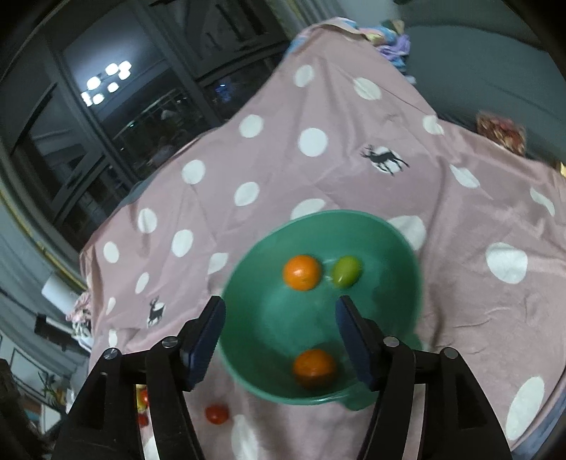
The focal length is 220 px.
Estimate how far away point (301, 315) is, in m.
0.259
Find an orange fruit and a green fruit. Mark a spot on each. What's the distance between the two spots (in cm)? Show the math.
Orange fruit: at (303, 270), depth ≈ 26.1 cm
Green fruit: at (346, 270), depth ≈ 24.2 cm
Difference in the image plane ≈ 4.8 cm
Depth difference = 26.1 − 24.2 = 1.9 cm
Distance = √(difference in the image plane² + depth difference²) = √(4.8² + 1.9²) = 5.2 cm
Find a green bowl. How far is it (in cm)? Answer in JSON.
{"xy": [274, 321], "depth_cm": 26.6}
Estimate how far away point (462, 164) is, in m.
0.300
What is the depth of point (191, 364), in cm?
6.8
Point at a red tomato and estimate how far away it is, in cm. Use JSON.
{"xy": [217, 414], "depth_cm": 18.7}
